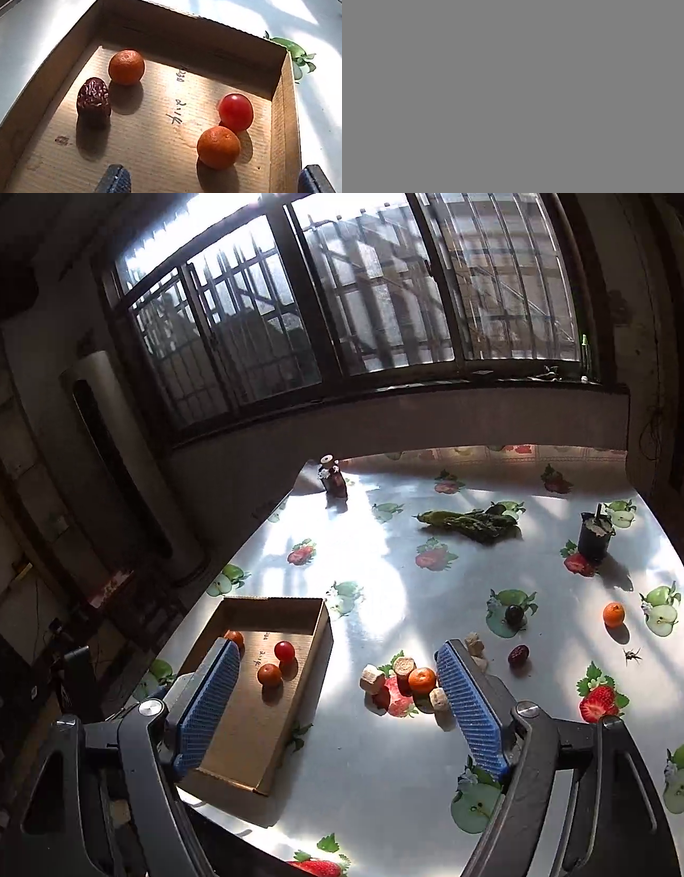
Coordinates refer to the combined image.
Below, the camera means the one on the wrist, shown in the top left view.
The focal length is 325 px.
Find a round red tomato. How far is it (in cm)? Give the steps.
Pixel: (234, 110)
Opposite edges: (232, 92), (240, 133)
Size in the image = sqrt((240 - 232)**2 + (133 - 92)**2) = 42 px
Physical size ~ 3.4 cm
Distance from the camera = focal length * physical size / size in the image = 325 * 3.4 / 42 = 26.3 cm
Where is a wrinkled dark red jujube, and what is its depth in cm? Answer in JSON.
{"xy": [93, 101], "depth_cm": 22.6}
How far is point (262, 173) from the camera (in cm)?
25.6
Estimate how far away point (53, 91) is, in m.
0.243
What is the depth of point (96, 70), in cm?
28.0
